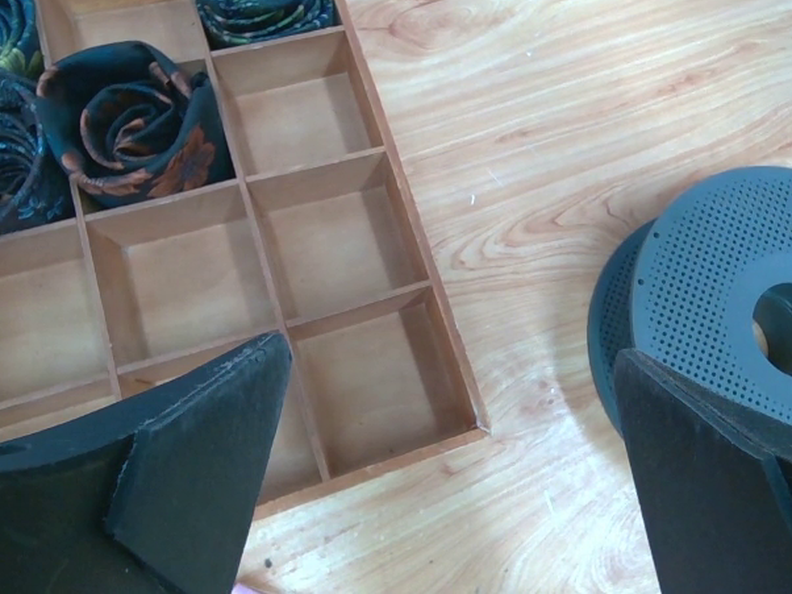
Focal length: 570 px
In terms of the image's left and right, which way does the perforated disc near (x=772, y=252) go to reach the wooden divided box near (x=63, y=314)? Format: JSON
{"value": "left"}
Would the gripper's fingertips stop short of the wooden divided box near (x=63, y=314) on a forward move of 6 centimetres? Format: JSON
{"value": true}
